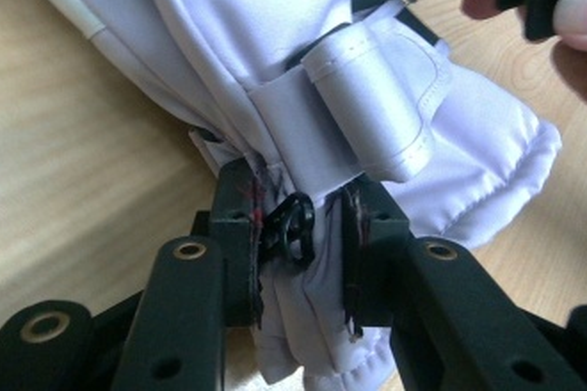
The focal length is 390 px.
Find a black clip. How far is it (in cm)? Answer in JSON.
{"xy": [289, 223], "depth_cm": 8.9}
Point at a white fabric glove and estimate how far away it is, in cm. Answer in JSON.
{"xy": [200, 29], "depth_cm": 8.0}
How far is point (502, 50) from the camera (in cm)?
27.4
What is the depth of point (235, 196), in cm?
8.6
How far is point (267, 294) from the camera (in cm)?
9.5
